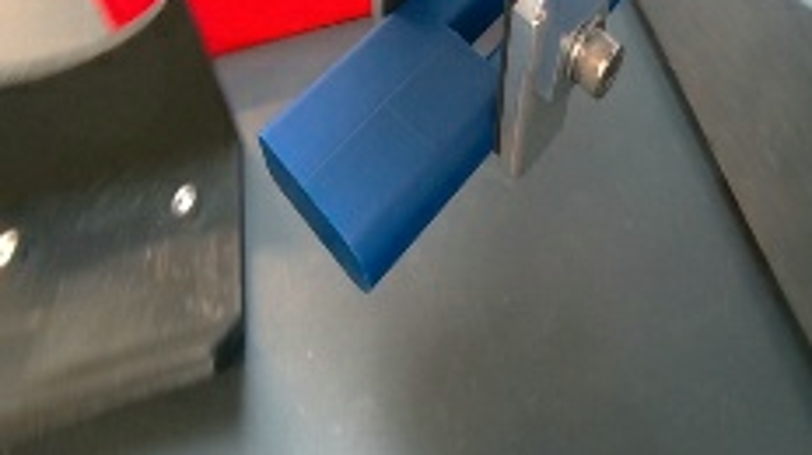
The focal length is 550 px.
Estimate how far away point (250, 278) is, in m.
0.23
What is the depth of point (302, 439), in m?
0.20
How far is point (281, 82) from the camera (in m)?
0.28
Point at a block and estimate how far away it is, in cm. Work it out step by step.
Position in the image: (383, 138)
Edge pixels: (383, 26), (492, 135)
Size in pixels = √((492 - 383)² + (135 - 26)²) = 154 px
Actual size ≈ 3.6 cm
Depth = focal length · actual size / size in pixels = 550 · 3.6 / 154 = 12.9 cm
